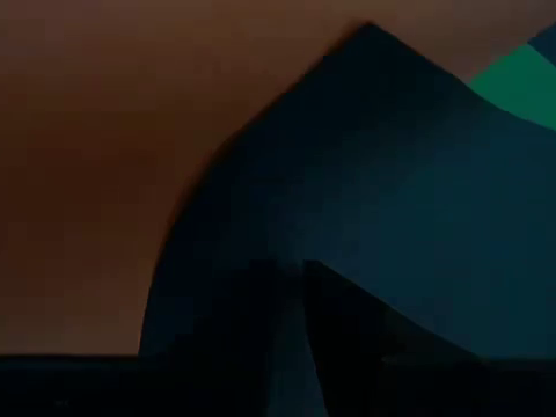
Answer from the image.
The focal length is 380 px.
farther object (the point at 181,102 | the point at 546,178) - The point at 546,178.
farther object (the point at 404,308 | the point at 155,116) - The point at 404,308.
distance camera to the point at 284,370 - 0.099 metres.
